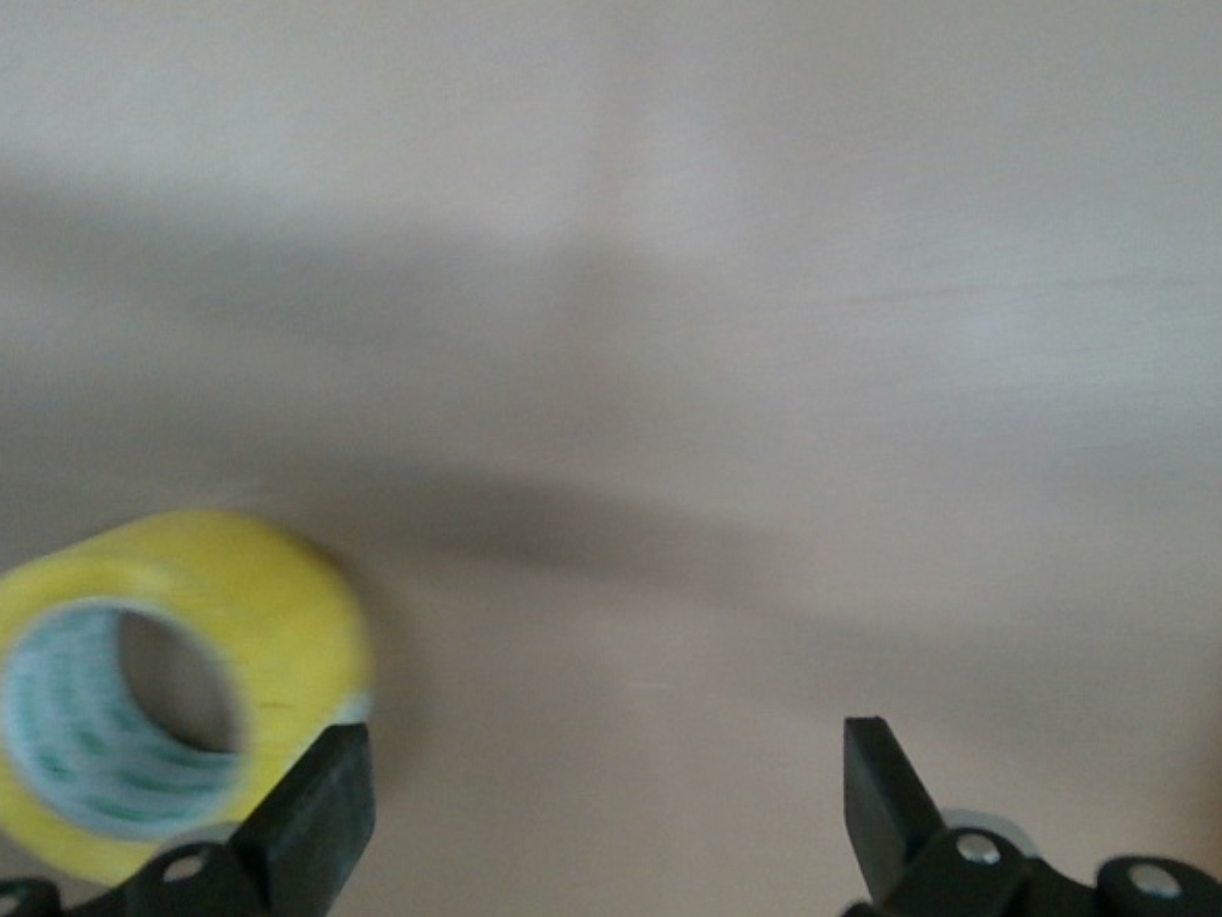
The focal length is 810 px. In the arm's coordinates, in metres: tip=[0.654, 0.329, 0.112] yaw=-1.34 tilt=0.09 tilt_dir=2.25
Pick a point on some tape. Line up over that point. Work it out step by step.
Tape: pixel (275, 616)
Going straight down, the gripper lands at: (653, 568)
Offset right in the picture ~ -0.112 m
Offset up in the picture ~ -0.004 m
Picture right, in the arm's axes = (cos(yaw), sin(yaw)) = (cos(-1.34), sin(-1.34)) = (0.229, -0.973)
Picture up, in the arm's axes = (-sin(yaw), cos(yaw)) = (0.973, 0.229)
Move = offset right * picture right + offset up * picture up = -0.112 * (0.229, -0.973) + (-0.004) * (0.973, 0.229) = (-0.030, 0.108) m
New position = tip + move = (0.654, 0.329) + (-0.030, 0.108) = (0.624, 0.437) m
Distance to move = sqrt((-0.030)**2 + 0.108**2) = 0.112 m
Lined up before moving (within 0.02 m)? 0.112 >= 0.02, so no
